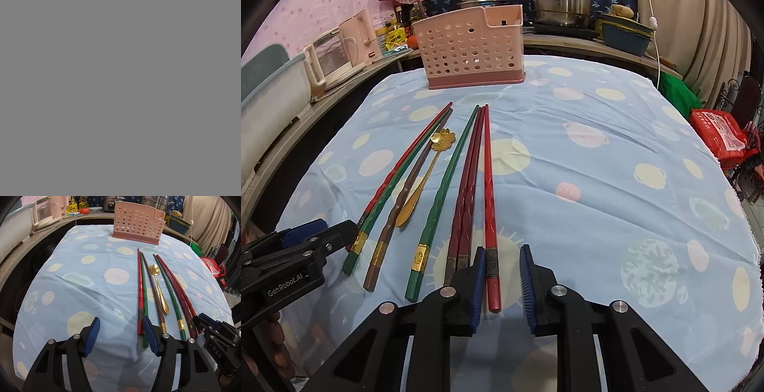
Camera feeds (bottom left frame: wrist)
- Looking at this photo, what's the depth of the point at (101, 252)? (Unit: centimetres) Leave out the unit.
= 22.3
- Report the depth value at the point at (84, 287). (Unit: centimetres) Leave out the unit.
= 15.2
- Can you tell how far the counter at (75, 289) is from the camera? (Unit: centimetres) Leave out the unit.
= 14.8
- How far is the point at (113, 316) to the counter at (75, 289)? (Unit: centimetres) Leave out the unit.
= 8.1
- Give me the range from the camera to the point at (113, 316). (Unit: centimetres) Leave out the unit.
= 12.9
- Verify: the point at (80, 231) has smaller depth from the camera than the point at (84, 331). True or false?
= False
- Give the 3D distance separating the point at (84, 287) and the point at (80, 231). (Unit: centimetres) Leave out the unit.
= 33.8
